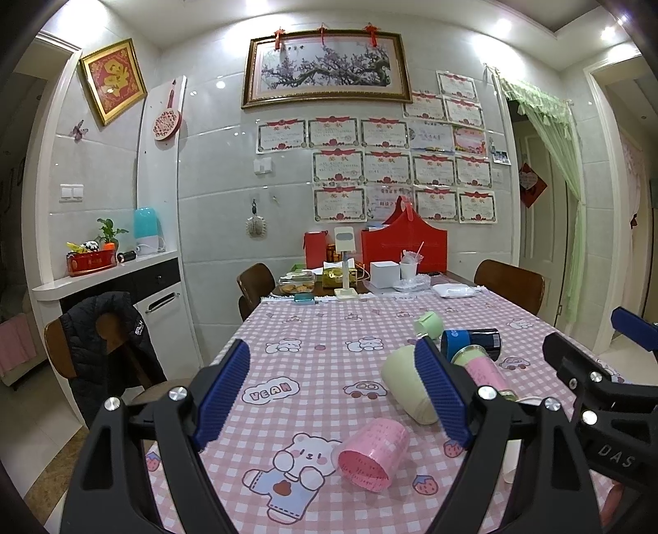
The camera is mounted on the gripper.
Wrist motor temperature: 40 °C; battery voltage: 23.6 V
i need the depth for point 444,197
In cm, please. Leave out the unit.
130

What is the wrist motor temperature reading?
The wrist motor temperature is 40 °C.

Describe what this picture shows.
Black gripper arms with blue pads reach over a dining table covered with a pink checked cloth, where several cups lie on their sides, with certificates and framed pictures on the wall behind.

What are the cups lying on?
They are lying on a table covered with a pink and white checked cloth with cartoon prints.

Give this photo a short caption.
Cups tipped over on a dining table

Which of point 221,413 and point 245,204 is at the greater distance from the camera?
point 245,204

